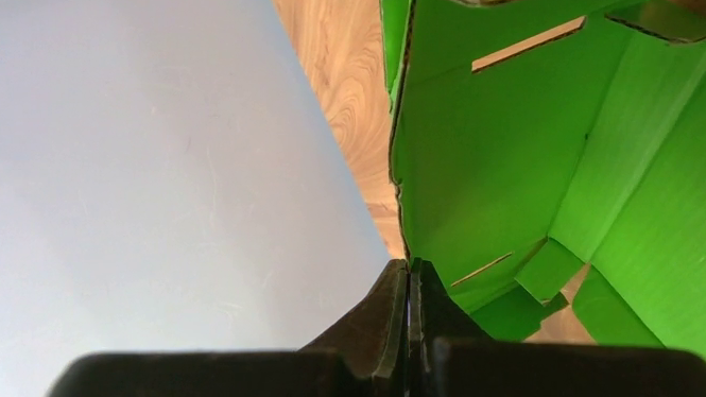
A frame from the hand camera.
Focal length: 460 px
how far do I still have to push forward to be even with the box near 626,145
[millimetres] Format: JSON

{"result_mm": 40}

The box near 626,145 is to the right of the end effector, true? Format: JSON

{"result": true}

